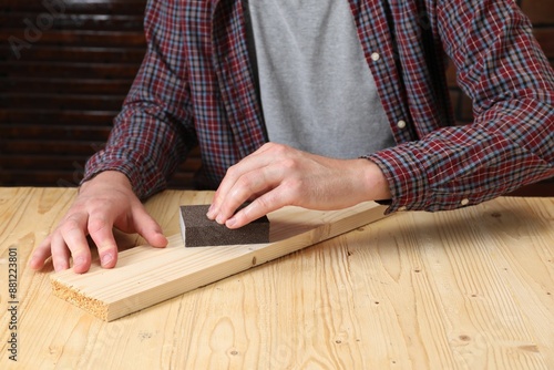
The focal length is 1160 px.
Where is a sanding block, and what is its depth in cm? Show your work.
Location: (217, 232)
Endpoints: (181, 225), (268, 236)
Span in the image = sqrt((268 - 181)^2 + (236 - 225)^2) = 88 px
True span ≈ 10.2 cm
Depth = focal length * true span / span in the image = 1160 * 10.2 / 88 = 134.5 cm
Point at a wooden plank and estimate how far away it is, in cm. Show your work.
Location: (201, 261)
Endpoints: (58, 295), (383, 208)
Span in the image = sqrt((383 - 58)^2 + (295 - 208)^2) = 336 px
True span ≈ 37.2 cm
Depth = focal length * true span / span in the image = 1160 * 37.2 / 336 = 128.4 cm
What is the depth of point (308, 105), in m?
1.721
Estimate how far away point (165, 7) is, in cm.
174.4
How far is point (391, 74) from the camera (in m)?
1.635
